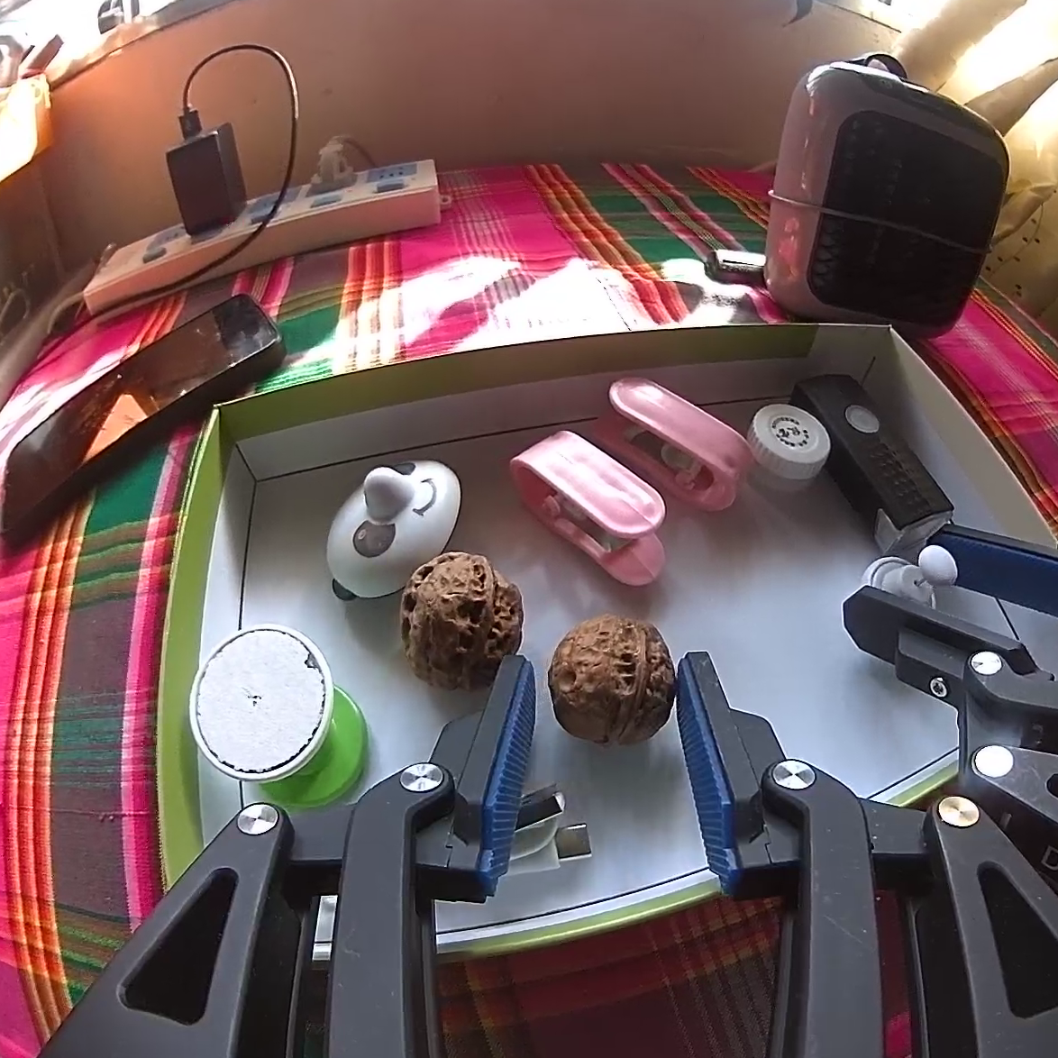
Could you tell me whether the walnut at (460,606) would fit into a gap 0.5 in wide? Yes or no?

no

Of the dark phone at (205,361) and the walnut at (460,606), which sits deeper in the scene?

the dark phone

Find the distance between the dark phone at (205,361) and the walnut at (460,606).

around 18.2 cm

